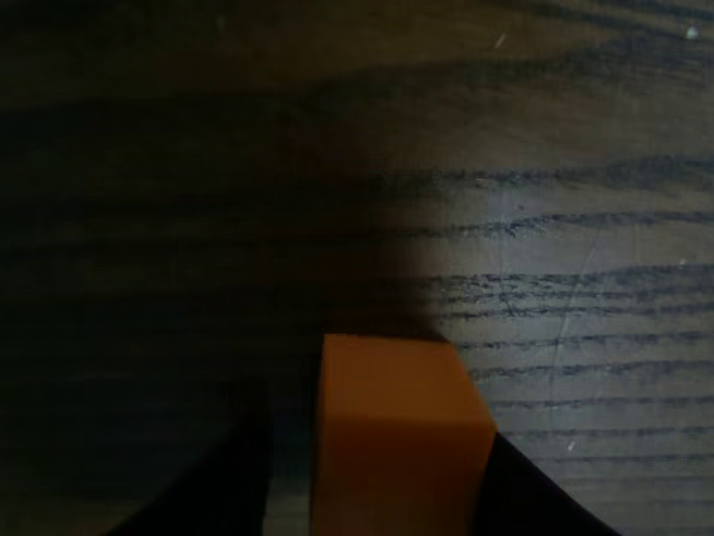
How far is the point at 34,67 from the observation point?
7.5cm

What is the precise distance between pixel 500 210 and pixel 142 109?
0.064 m

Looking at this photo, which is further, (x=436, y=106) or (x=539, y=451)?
(x=539, y=451)

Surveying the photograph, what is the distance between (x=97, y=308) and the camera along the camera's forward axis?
0.289 feet

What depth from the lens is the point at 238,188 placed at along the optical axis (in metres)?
0.083

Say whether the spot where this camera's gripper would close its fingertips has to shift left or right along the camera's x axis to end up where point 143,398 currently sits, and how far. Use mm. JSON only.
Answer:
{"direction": "left", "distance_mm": 43}

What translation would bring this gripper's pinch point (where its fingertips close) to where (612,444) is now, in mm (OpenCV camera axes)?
(56, 3, 9)

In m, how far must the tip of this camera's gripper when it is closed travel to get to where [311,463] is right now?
0.011

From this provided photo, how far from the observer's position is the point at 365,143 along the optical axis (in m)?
0.082

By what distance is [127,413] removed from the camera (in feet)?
0.313

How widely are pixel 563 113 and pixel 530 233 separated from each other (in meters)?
0.021

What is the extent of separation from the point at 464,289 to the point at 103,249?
2.60 inches

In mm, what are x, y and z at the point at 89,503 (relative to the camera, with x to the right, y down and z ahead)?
(-57, 50, 102)

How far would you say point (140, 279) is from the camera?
87 millimetres

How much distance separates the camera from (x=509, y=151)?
8.4 cm

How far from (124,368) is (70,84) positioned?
51mm

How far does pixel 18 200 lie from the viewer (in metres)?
0.081

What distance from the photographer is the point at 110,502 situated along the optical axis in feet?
0.335

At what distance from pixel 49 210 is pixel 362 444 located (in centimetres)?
6.5

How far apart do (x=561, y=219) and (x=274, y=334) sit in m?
0.058

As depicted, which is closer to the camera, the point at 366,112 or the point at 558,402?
the point at 366,112

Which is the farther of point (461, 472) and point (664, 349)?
point (664, 349)

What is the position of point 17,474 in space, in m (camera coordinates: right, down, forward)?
(-0.070, 0.042, 0.098)

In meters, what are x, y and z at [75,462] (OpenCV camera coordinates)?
(-0.058, 0.040, 0.098)
